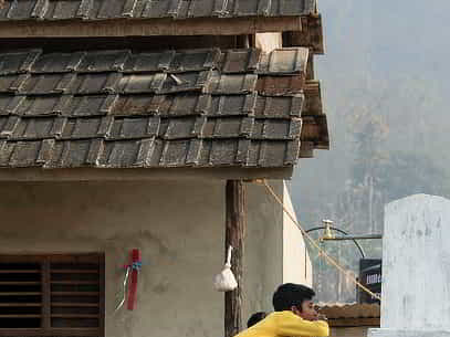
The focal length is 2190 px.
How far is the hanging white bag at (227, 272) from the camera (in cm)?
1645.2
